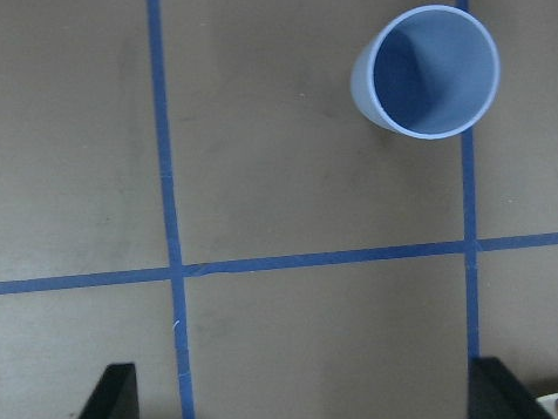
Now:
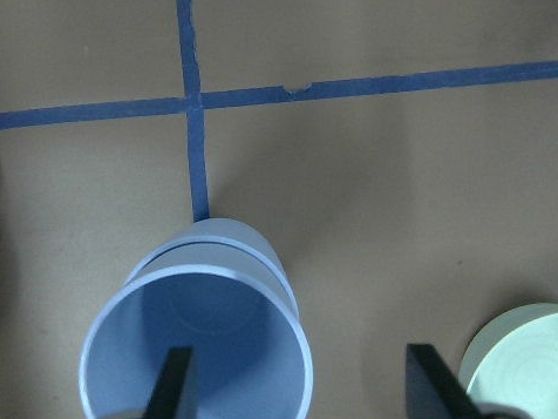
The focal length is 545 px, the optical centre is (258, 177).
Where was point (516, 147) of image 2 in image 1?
[107, 331]
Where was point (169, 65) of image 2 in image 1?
out of view
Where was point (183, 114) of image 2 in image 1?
out of view
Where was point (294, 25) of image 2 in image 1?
out of view
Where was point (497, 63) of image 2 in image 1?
[90, 272]
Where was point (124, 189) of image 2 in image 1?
out of view
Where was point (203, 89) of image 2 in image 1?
out of view
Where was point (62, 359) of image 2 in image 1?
out of view
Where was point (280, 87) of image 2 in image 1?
out of view
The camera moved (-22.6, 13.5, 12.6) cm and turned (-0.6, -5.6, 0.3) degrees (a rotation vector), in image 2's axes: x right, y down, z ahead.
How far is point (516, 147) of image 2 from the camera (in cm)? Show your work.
In image 1: (107, 331)
Lens distortion: small
Corrected for the turn = (107, 331) rotated by (0.6, 5.6, -0.3) degrees = (164, 322)
Shift in x = 164 - 516 = -352 px
Pixels from centre = 164 - 258 = -94 px
Depth = (focal length · move right - pixels from centre · move ahead) / shift = (545 · (-22.6) - (-94) · 12.6) / (-352) = (-12317 - (-1184.4)) / (-352) = -11132.6 / (-352) = 31.6 cm
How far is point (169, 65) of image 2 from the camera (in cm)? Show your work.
In image 1: out of view, so can't triangulate
Estimated depth ≈ 32.0 cm
